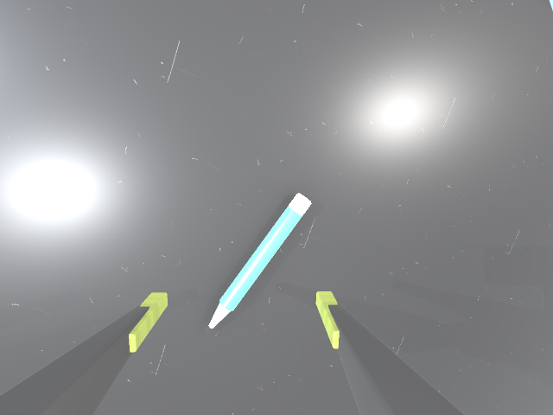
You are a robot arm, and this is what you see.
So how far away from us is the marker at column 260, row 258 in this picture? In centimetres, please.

19.5 centimetres.

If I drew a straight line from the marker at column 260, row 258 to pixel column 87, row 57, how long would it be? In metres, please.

0.169 metres.

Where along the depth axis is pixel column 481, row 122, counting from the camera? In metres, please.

0.230 metres.

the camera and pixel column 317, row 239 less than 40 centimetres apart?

Yes.

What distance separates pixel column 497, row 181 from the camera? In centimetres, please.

24.6 centimetres.

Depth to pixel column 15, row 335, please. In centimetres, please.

18.1 centimetres.

